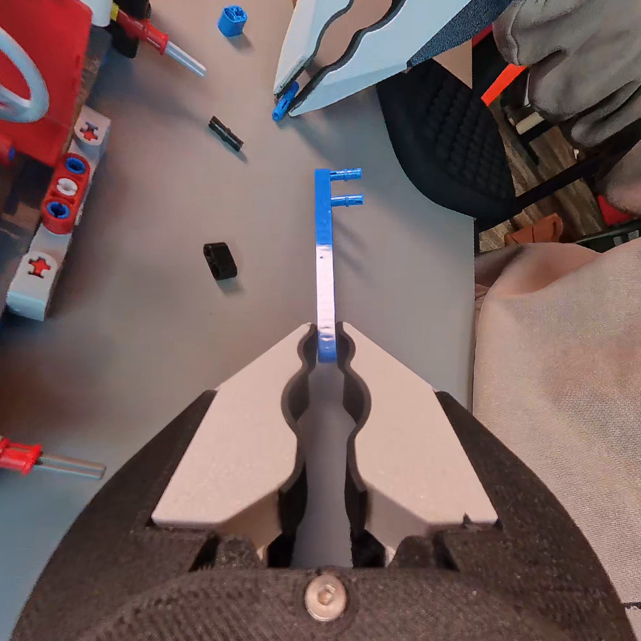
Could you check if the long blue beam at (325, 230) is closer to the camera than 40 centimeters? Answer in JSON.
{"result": true}
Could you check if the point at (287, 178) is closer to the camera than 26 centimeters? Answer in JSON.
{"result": true}
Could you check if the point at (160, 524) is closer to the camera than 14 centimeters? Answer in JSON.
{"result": true}
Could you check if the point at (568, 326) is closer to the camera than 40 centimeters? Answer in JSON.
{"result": true}
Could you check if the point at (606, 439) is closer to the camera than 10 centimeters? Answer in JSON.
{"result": false}
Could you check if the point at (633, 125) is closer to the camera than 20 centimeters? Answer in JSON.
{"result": false}
